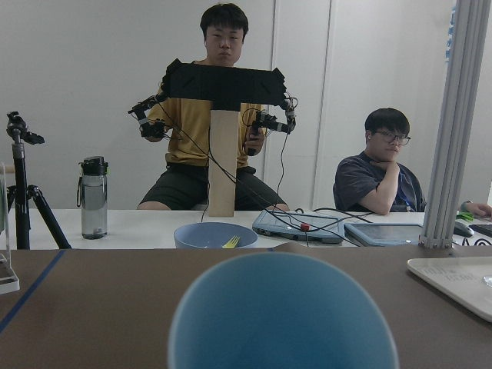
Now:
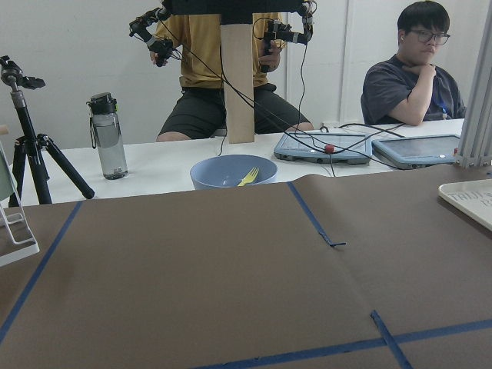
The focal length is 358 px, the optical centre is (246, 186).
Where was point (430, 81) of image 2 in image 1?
[395, 176]
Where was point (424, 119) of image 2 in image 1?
[391, 210]
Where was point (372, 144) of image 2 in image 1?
[344, 227]
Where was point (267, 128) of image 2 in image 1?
[247, 206]
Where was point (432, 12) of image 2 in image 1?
[394, 117]
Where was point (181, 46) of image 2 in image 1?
[172, 125]
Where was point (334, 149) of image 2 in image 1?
[310, 227]
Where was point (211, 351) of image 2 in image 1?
out of view
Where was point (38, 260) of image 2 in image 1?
[17, 297]
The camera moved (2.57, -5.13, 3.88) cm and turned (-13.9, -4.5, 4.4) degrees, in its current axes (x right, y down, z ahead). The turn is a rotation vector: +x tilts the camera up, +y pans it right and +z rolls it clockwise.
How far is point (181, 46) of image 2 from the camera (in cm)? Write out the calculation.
Match in image 1: (172, 125)
Lens distortion: small
Without the rotation = (172, 125) rotated by (13.9, 4.5, -4.4) degrees = (189, 37)
Shift in y = 37 - 46 = -9 px, too small to triangulate
Depth by eye ≈ 167.9 cm
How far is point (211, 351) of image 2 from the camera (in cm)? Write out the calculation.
Match in image 1: out of view, so can't triangulate
Depth by eye ≈ 35.4 cm
